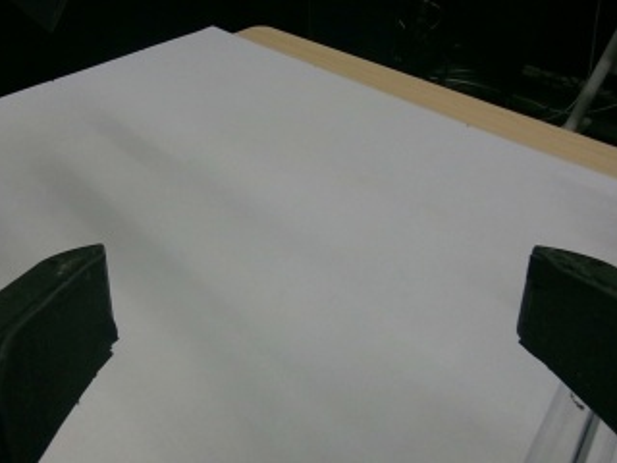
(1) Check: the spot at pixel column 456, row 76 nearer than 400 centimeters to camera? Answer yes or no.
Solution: yes
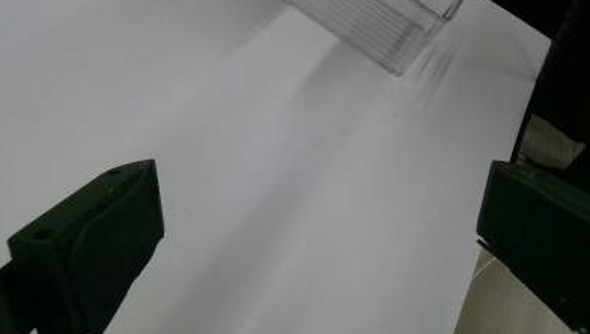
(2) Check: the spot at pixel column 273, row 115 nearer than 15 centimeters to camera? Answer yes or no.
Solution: no
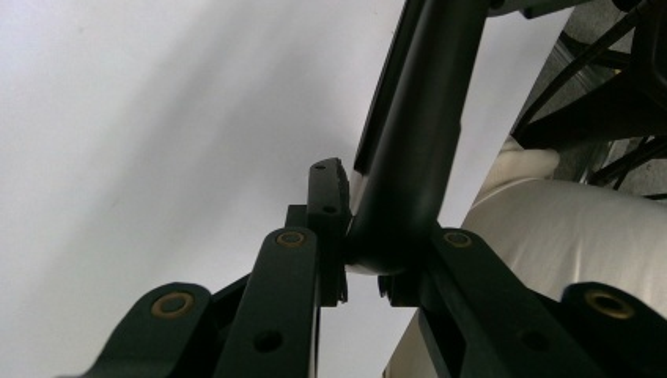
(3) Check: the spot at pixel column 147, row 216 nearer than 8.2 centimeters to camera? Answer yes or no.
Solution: no
